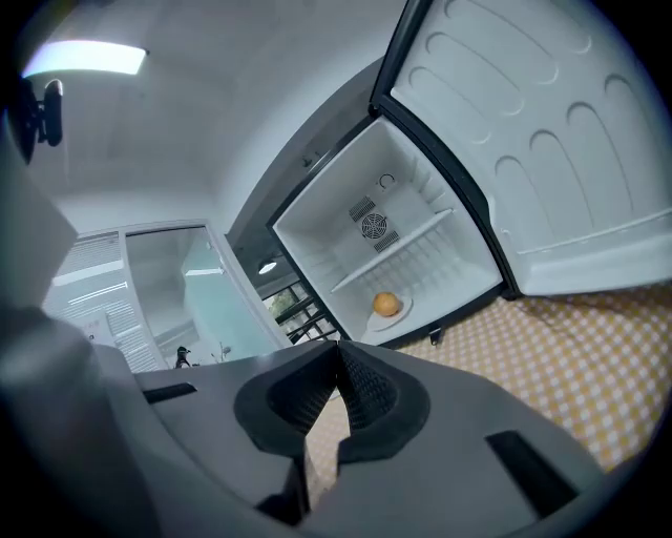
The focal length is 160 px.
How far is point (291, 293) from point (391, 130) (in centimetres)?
401.7

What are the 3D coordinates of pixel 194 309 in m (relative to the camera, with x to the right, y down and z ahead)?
(-1.466, 0.427, 1.286)

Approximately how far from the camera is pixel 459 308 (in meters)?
0.290

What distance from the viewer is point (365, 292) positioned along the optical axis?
0.591 m

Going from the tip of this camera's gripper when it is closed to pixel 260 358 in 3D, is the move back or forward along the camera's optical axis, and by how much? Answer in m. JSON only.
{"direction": "back", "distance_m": 0.032}

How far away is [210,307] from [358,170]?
1.861 m

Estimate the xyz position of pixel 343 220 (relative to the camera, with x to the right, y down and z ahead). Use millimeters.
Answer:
(23, -171, 554)

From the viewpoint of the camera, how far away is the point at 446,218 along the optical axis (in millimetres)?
342

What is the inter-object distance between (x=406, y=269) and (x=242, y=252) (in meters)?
3.771

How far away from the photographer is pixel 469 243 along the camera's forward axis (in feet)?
0.980

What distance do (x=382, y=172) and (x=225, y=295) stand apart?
1887mm

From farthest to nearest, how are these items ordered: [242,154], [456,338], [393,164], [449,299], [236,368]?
[242,154]
[393,164]
[449,299]
[456,338]
[236,368]

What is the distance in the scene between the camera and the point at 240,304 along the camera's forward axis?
1639 mm

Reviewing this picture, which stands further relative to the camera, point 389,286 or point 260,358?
point 389,286

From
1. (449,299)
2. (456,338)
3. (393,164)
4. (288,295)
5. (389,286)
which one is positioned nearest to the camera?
(456,338)

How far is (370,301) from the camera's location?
0.587 m

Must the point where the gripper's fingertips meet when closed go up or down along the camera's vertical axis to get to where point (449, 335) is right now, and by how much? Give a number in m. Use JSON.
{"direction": "down", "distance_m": 0.097}

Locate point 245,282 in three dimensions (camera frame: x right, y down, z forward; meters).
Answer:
(-1.057, 0.162, 1.672)

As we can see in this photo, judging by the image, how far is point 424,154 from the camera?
23.7cm

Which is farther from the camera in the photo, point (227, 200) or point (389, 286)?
point (227, 200)

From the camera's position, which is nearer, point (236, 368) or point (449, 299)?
point (236, 368)

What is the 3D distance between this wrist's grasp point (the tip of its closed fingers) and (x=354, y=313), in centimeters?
37.6

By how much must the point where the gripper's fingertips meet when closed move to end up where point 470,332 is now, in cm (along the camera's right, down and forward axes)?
(27.9, 7.9, 14.9)

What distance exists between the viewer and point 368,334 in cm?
44.3

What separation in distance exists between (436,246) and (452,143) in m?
0.346

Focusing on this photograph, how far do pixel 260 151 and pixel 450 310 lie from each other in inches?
71.20

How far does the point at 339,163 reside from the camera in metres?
0.327
